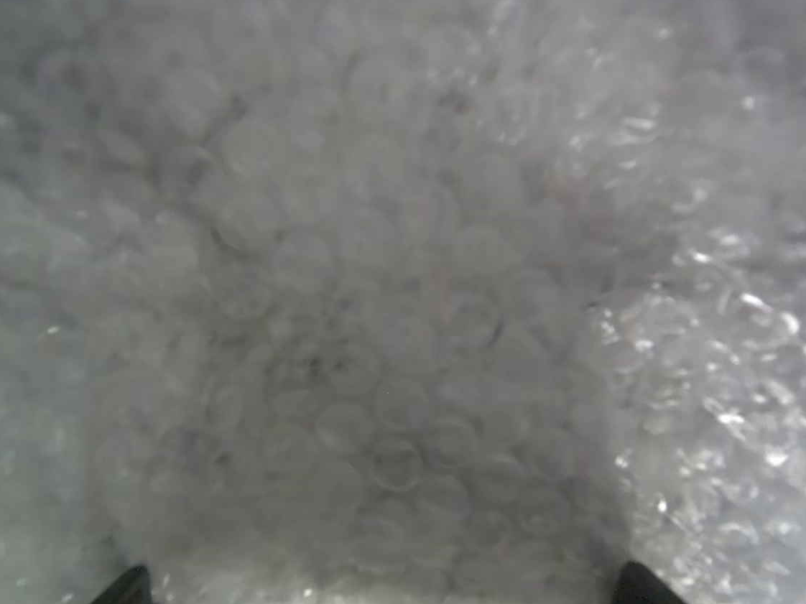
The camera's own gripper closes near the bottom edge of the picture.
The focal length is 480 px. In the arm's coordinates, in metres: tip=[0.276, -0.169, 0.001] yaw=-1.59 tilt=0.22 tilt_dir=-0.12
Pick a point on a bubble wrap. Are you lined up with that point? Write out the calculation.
Bubble wrap: pixel (381, 248)
Spot straight below the gripper: (373, 587)
Gap right in the image ≈ 0.002 m
Gap up in the image ≈ 0.063 m
Image right, in the arm's axes = (cos(yaw), sin(yaw)) = (cos(-1.59), sin(-1.59)) = (-0.019, -1.000)
Image up, in the arm's axes = (-sin(yaw), cos(yaw)) = (1.000, -0.019)
Move = gap right × image right + gap up × image up = 0.002 × (-0.019, -1.000) + 0.063 × (1.000, -0.019) = (0.063, -0.003) m
Target = tip + move = (0.276, -0.169) + (0.063, -0.003) = (0.339, -0.172) m
Distance to move = √(0.063² + (-0.003)²) = 0.063 m
Lined up (within 0.02 m)? 0.063 ≥ 0.02, so no
